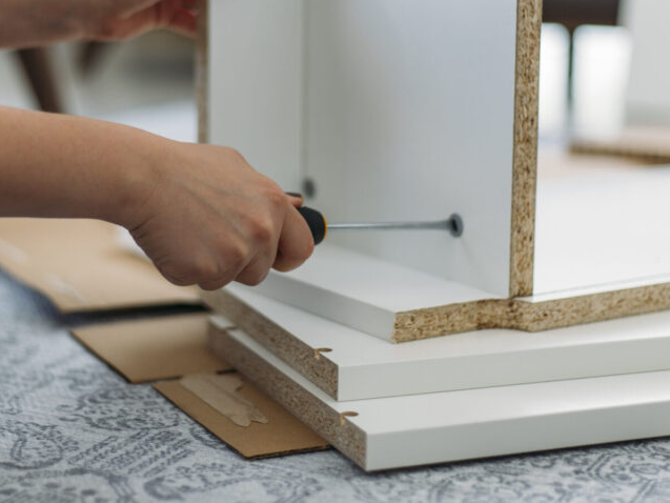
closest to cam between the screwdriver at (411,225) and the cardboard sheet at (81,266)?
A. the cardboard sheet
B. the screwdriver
B

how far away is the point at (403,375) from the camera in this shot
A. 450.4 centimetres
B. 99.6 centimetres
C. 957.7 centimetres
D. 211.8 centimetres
B

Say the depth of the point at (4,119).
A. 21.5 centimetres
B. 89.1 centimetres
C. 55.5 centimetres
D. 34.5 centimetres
B

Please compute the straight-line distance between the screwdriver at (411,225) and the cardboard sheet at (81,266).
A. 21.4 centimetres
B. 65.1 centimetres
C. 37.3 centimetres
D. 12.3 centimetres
C

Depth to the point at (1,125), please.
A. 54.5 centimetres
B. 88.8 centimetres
B

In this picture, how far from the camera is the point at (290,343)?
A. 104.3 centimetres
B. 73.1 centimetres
A

